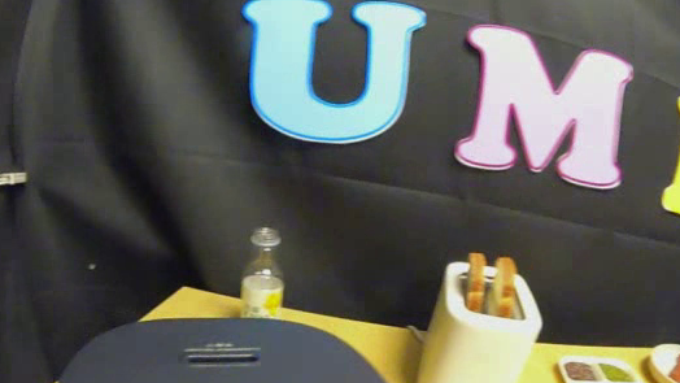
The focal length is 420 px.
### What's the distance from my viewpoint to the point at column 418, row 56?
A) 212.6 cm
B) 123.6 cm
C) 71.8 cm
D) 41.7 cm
C) 71.8 cm

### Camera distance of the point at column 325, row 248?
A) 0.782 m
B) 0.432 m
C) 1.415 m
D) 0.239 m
A) 0.782 m

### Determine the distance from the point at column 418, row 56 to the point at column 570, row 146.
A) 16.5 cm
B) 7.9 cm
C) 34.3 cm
C) 34.3 cm

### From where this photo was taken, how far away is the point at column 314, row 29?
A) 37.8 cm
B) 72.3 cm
B) 72.3 cm

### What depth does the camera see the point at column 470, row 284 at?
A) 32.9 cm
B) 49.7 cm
B) 49.7 cm

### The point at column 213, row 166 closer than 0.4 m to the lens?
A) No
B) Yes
A) No

